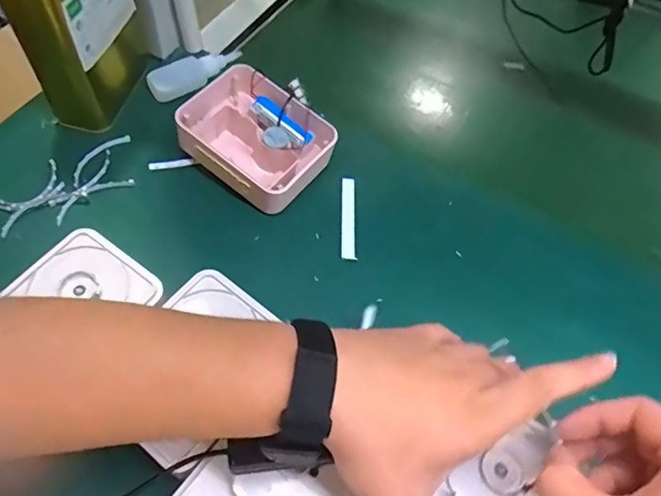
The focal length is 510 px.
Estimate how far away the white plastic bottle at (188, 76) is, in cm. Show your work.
Edge pixels: (150, 90), (241, 52)
True size ≈ 10.6 cm
Size in the image = √((241 − 150)² + (90 − 52)²) = 99 px
Distance from the camera = focal length × true size ÷ size in the image = 510 × 10.6 ÷ 99 = 54.6 cm
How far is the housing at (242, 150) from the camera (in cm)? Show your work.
Edge pixels: (198, 91), (313, 180)
True size ≈ 13.9 cm
Size in the image = √((313 − 198)² + (180 − 91)²) = 145 px
Distance from the camera = focal length × true size ÷ size in the image = 510 × 13.9 ÷ 145 = 48.9 cm
